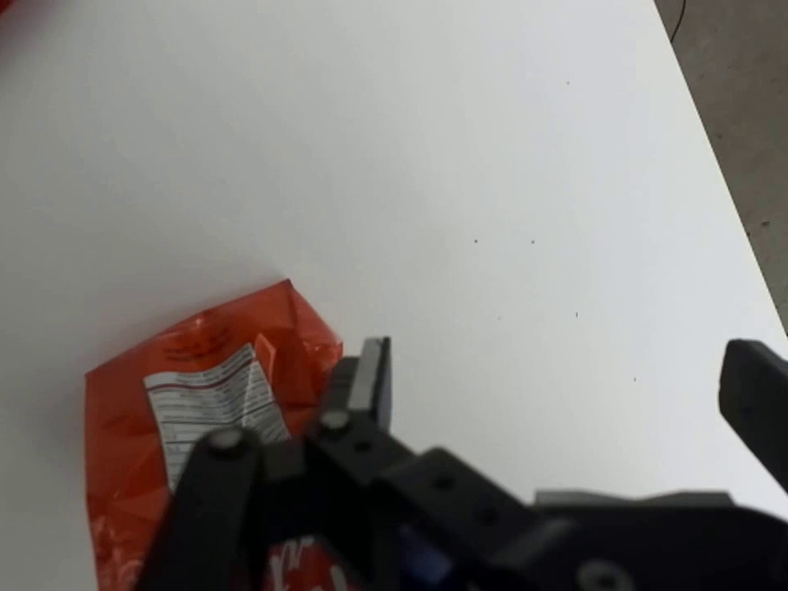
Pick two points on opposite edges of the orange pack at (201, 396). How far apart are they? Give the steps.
Actual size ≈ 11.0 cm
Endpoints: (87, 501), (305, 301)
Size in pixels = √((305 − 87)² + (501 − 301)²) = 296 px
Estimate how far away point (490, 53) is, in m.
0.295
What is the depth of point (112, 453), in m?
0.219
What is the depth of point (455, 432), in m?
0.343
